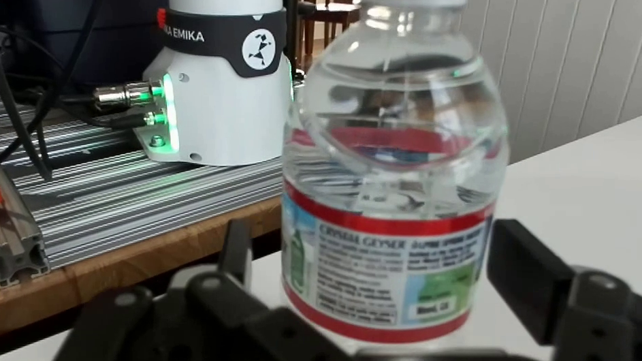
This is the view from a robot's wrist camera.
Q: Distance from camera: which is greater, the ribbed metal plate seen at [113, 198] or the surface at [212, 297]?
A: the ribbed metal plate seen at [113, 198]
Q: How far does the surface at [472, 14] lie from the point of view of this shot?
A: roughly 1470 millimeters
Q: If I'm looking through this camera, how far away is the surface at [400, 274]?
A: roughly 135 millimeters
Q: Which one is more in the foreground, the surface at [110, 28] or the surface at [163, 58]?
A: the surface at [163, 58]
